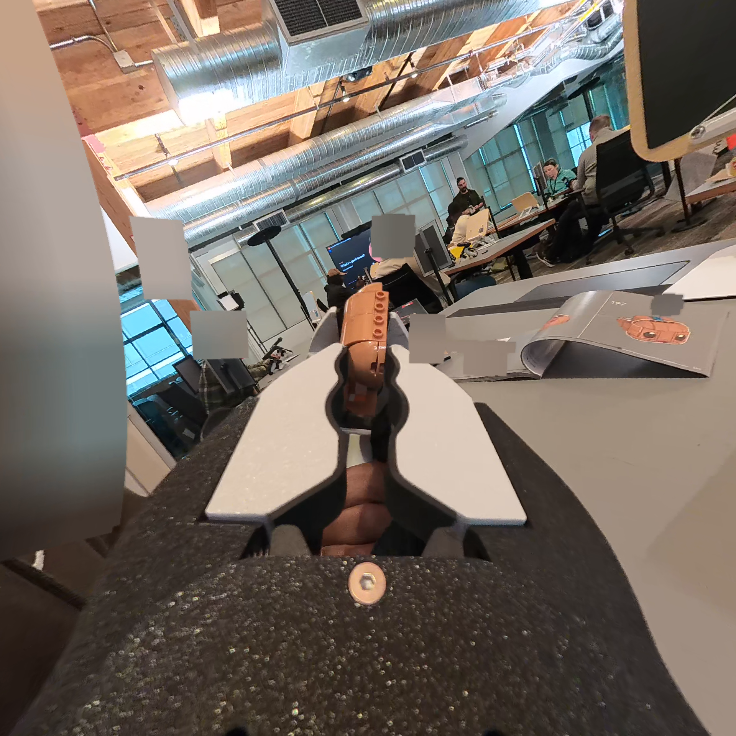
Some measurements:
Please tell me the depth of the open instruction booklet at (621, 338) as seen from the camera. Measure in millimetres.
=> ~297 millimetres
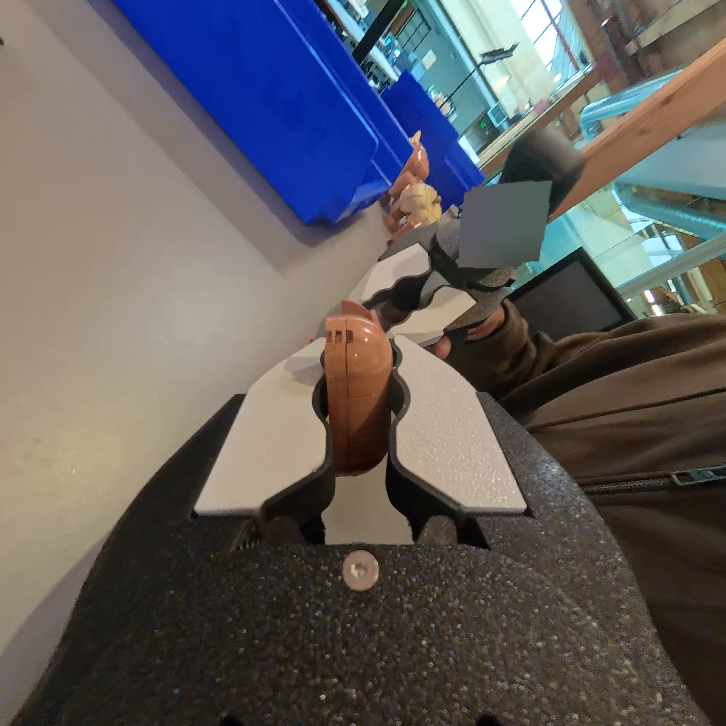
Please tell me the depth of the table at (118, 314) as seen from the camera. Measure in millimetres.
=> ~141 millimetres
